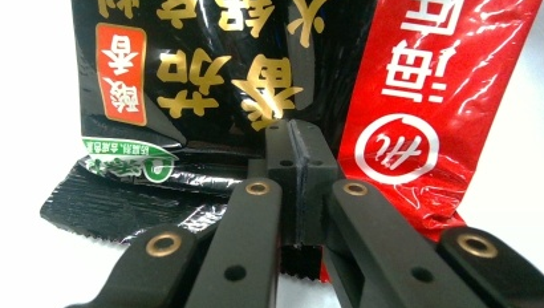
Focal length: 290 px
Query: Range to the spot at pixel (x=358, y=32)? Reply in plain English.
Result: About 117 millimetres from the camera.
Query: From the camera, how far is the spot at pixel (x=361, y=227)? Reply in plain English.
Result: The spot at pixel (x=361, y=227) sits about 63 millimetres away.
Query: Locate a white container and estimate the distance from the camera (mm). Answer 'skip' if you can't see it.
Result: skip
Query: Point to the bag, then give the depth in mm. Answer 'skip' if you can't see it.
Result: (x=189, y=80), 129 millimetres
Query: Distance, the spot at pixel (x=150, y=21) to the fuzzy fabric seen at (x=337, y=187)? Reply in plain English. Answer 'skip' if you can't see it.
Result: skip
